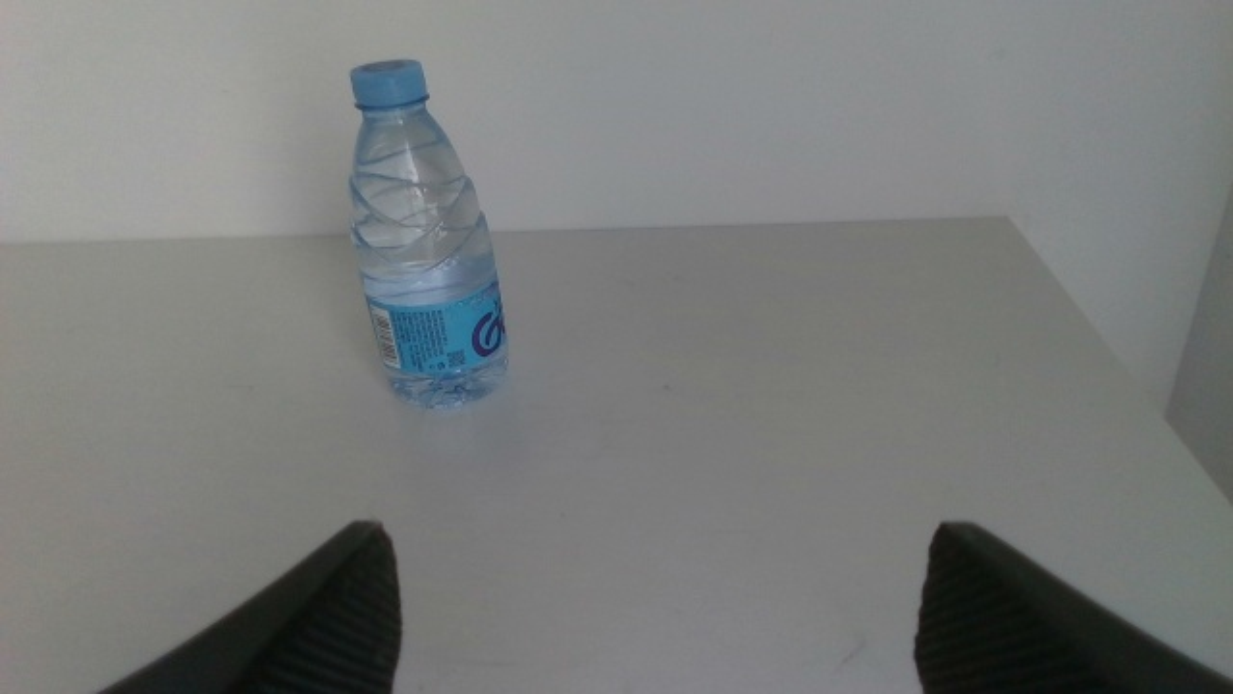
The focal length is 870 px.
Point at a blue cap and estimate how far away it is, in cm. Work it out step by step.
Location: (388, 83)
Opposite edges: (354, 89), (424, 79)
Size in pixels = √((424 − 354)² + (89 − 79)²) = 71 px
Actual size ≈ 3.0 cm
Distance = focal length × actual size ÷ size in pixels = 870 × 3.0 ÷ 71 = 36.8 cm
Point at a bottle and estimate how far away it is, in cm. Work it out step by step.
Location: (420, 241)
Opposite edges: (378, 64), (460, 403)
Size in pixels = √((460 − 378)² + (403 − 64)²) = 349 px
Actual size ≈ 16.6 cm
Distance = focal length × actual size ÷ size in pixels = 870 × 16.6 ÷ 349 = 41.4 cm
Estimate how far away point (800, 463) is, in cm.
38.8
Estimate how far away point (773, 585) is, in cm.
32.3
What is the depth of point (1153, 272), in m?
0.616
